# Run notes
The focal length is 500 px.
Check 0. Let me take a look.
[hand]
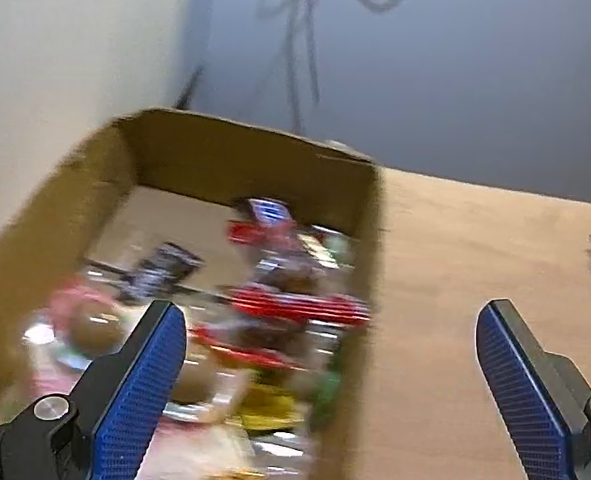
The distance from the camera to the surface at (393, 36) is 68.2 cm.
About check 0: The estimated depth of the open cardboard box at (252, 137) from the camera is 29.3 cm.
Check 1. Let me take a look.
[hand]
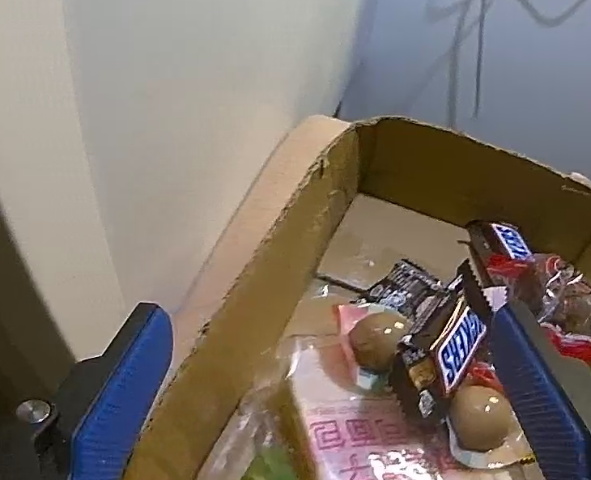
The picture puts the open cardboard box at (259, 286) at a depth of 21.1 cm.
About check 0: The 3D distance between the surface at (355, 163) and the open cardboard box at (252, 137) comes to 6.4 cm.
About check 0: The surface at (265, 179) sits 30.9 cm from the camera.
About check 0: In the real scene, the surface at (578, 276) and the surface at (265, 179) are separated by 23.5 cm, point to point.
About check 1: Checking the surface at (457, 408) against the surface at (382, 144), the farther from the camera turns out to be the surface at (382, 144).
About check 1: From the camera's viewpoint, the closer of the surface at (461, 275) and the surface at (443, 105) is the surface at (461, 275).
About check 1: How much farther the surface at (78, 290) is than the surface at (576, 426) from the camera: 7.4 cm.
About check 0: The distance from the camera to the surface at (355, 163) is 28.5 cm.
